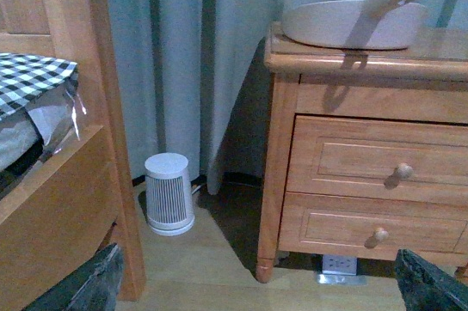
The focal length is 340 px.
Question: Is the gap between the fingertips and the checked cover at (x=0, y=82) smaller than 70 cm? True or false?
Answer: True.

